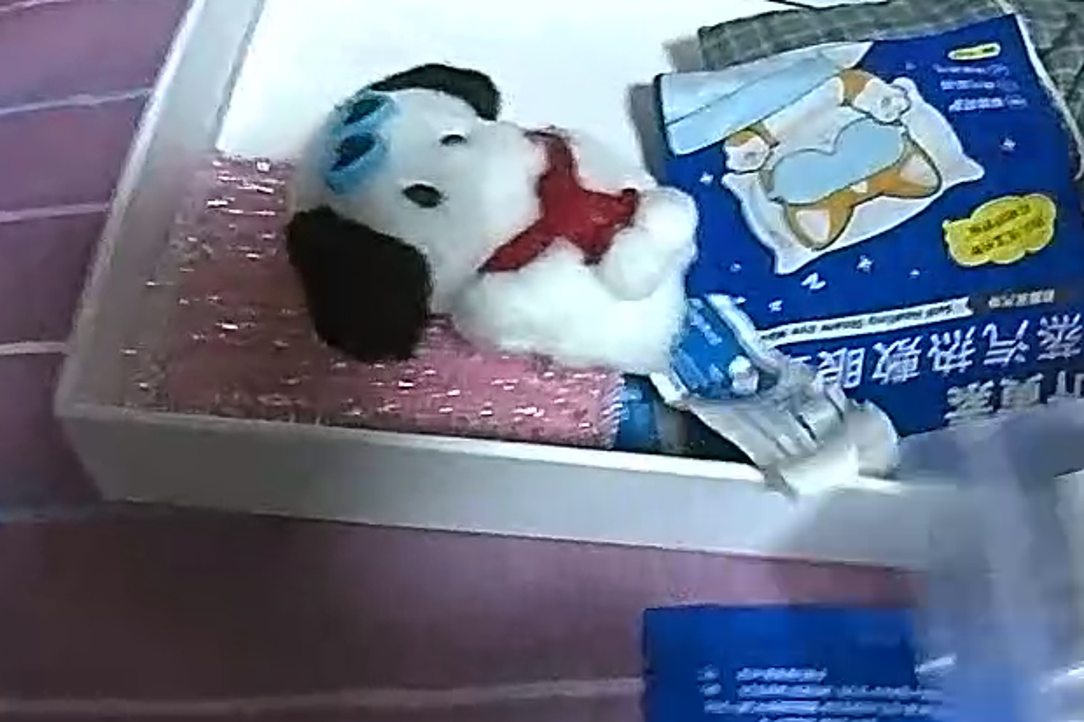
Q: Cutting the photo along a vertical line between the plush toy and the glittery pink sponge, which half, right or left, would the glittery pink sponge end up in?
A: Left
Q: With x counting up from the image's left edge, would assigning the plush toy's x to the blue packet located at (890, 198) by mistake give an x that is too large or too small?
A: Too small
Q: If you reflected this image in a mirror held along its bottom edge, would the reflection show the glittery pink sponge to the right or left of the blue packet located at (890, 198)?
A: Left
